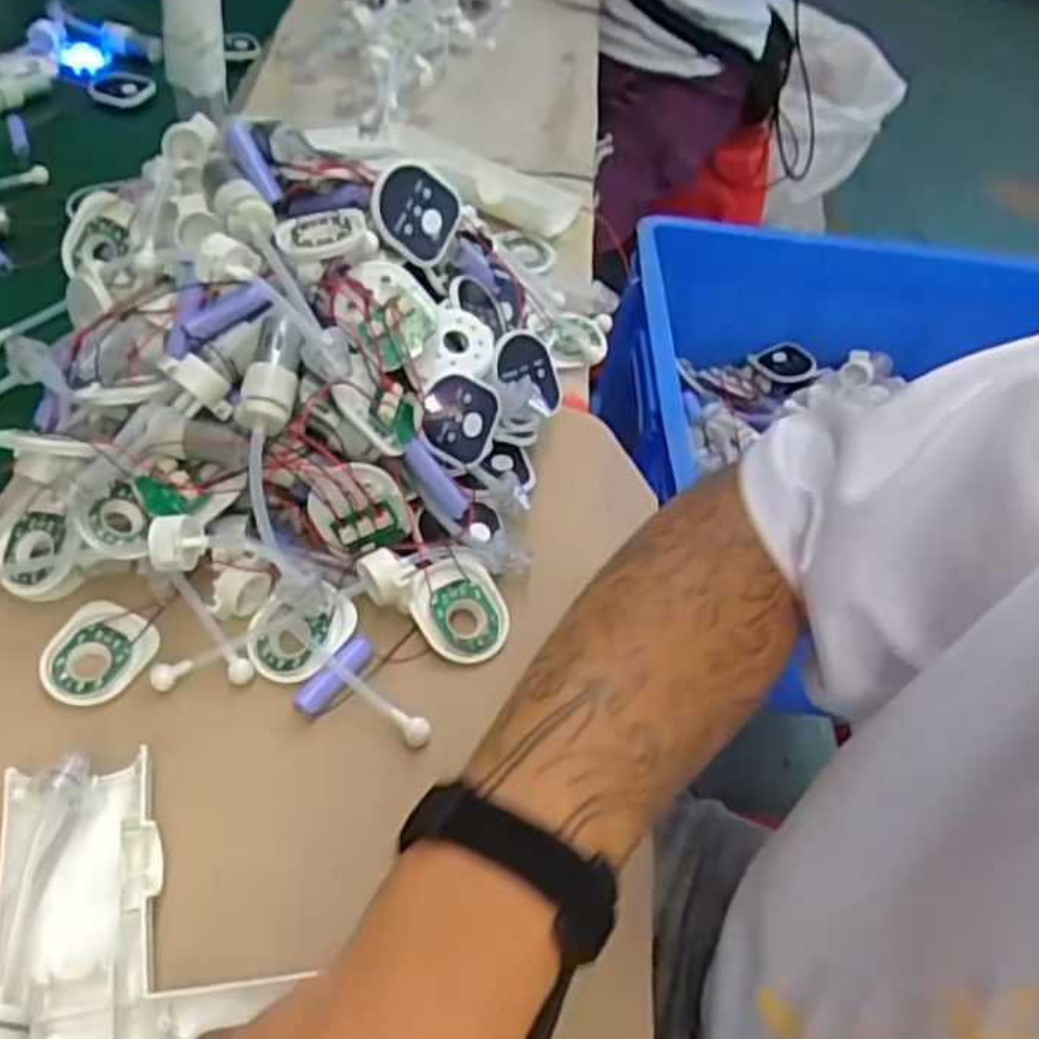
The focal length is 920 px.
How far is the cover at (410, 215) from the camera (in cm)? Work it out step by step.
Edge pixels: (376, 180), (450, 242)
Physical span ≈ 5.5 cm
Span in the image = √((450 - 376)² + (242 - 180)²) = 97 px
Distance from the camera = focal length × physical span / span in the image = 920 × 5.5 / 97 = 52.2 cm
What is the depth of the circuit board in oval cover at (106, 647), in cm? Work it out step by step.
Edge pixels: (136, 613), (55, 701)
Physical span ≈ 6.2 cm
Span in the image = √((136 - 55)² + (701 - 613)²) = 120 px
Distance from the camera = focal length × physical span / span in the image = 920 × 6.2 / 120 = 47.5 cm
